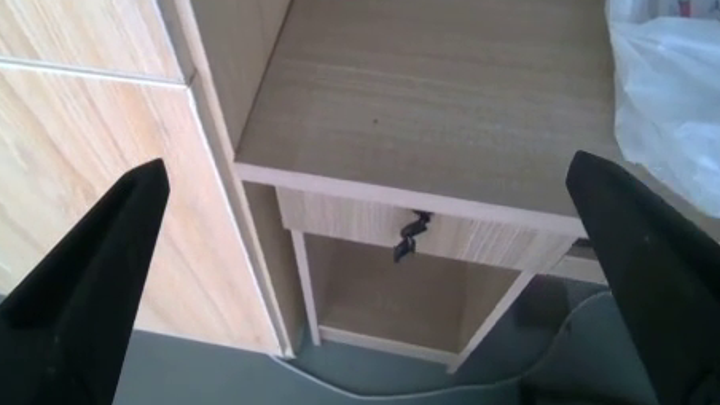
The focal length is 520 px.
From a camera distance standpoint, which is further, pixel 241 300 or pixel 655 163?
pixel 241 300

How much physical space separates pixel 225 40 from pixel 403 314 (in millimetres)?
738

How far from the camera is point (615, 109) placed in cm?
48.7

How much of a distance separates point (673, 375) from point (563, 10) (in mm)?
568

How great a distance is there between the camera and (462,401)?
106.4 centimetres

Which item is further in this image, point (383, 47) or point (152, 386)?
point (152, 386)

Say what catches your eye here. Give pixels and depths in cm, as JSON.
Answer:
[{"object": "small latch", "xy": [410, 233], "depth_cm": 49.4}]

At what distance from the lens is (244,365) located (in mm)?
1084

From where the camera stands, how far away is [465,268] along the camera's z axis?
3.452 feet

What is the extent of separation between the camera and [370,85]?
1.689 ft

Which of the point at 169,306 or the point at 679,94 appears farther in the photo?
the point at 169,306

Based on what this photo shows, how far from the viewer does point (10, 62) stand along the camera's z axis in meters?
0.367

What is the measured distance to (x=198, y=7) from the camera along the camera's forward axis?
1.095ft

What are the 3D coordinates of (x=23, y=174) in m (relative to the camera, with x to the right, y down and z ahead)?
(-0.350, -0.029, 0.517)

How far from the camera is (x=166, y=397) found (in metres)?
1.048

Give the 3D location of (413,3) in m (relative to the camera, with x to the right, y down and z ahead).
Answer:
(0.059, -0.218, 0.581)

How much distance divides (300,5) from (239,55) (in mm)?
170

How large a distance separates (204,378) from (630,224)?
109.2 cm
